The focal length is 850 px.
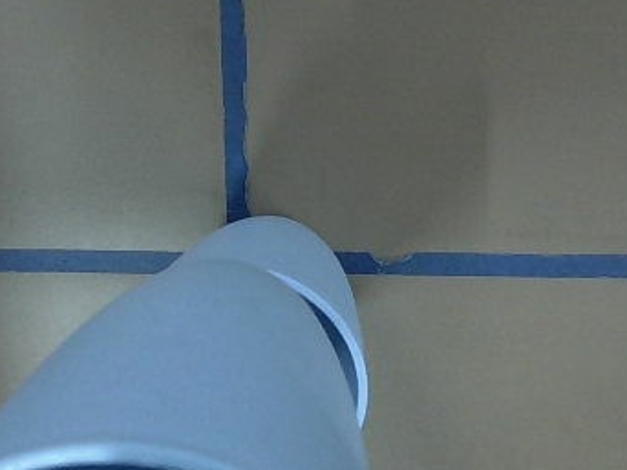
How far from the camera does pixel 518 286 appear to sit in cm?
34.3

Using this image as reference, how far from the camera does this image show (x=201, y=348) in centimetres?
15.7

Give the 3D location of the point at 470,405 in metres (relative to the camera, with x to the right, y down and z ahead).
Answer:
(0.066, 0.072, 0.358)

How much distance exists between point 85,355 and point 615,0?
24.2cm

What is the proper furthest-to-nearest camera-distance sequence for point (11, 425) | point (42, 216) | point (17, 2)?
point (42, 216)
point (17, 2)
point (11, 425)

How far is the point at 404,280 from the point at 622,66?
0.12 meters

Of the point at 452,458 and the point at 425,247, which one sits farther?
the point at 452,458

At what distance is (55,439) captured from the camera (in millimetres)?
124

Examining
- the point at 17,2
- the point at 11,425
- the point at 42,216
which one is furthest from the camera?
the point at 42,216

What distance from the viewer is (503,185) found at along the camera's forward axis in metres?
0.33

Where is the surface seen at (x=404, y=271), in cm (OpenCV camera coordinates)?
(3.7, 1.5, 34.4)

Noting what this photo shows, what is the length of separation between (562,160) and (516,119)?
24 mm

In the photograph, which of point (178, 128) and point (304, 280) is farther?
point (178, 128)

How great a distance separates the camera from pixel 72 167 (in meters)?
0.34

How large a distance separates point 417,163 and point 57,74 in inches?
5.70

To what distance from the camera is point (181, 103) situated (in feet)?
1.09

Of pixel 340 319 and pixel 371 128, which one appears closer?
pixel 340 319

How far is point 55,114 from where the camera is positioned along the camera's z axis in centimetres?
33.6

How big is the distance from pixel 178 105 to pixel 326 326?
0.389ft

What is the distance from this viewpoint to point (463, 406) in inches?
14.13

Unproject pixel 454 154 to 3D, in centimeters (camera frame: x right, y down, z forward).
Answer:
(5.4, -3.1, 33.0)

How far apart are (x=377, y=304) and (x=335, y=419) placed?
0.19 meters

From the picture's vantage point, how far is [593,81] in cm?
31.9
